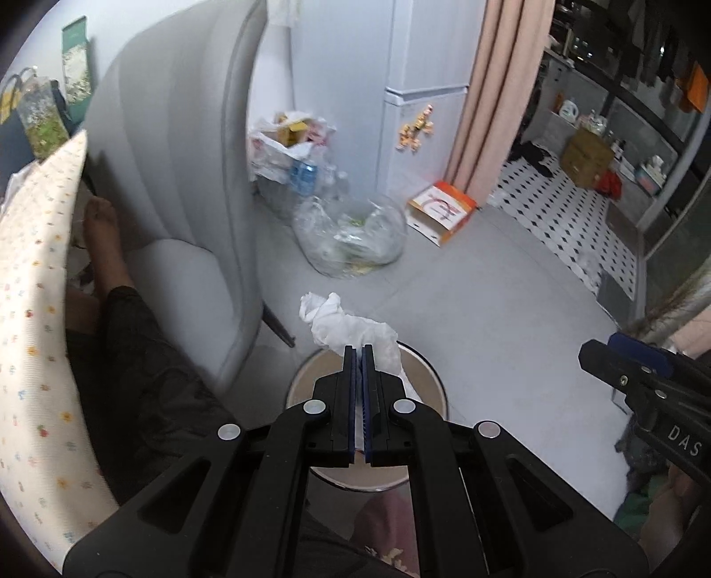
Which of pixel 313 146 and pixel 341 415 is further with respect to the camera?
pixel 313 146

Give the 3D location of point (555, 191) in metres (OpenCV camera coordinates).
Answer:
(1.413, -0.656, 1.467)

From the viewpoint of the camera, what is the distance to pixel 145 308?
1.136 ft

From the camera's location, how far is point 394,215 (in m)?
0.782

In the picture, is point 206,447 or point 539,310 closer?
point 206,447

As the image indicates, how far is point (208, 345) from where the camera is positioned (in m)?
0.376

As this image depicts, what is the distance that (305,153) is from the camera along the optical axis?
31.62 inches

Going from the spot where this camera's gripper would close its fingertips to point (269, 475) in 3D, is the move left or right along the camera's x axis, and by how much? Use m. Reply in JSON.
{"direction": "left", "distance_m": 0.020}

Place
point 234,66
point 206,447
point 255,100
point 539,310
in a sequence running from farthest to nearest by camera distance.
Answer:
point 539,310 → point 255,100 → point 234,66 → point 206,447

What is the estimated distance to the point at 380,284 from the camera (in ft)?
3.171

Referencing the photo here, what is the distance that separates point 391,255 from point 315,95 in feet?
2.179

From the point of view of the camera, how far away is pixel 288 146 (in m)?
0.909

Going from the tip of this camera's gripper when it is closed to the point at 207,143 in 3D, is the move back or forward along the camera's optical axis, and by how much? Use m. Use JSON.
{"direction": "forward", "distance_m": 0.084}

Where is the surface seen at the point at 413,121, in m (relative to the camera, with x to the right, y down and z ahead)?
(0.181, -0.507, 0.731)

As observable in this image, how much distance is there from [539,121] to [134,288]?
266.0 centimetres

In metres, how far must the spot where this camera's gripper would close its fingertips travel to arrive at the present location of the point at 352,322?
0.021

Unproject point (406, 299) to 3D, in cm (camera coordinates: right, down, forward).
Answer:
(17.9, 5.4, 93.7)

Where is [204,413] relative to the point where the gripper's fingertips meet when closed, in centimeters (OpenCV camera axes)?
(-16.3, 10.5, 10.9)

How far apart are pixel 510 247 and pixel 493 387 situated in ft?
2.160

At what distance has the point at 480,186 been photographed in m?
1.064

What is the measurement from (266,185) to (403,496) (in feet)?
3.741

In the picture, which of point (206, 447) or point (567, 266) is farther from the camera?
point (567, 266)

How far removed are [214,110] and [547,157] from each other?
2.599 metres

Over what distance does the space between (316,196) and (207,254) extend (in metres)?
0.525

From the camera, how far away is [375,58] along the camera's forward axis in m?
0.567

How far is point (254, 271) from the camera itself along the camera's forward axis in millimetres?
364

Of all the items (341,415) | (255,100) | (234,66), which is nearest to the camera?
(341,415)
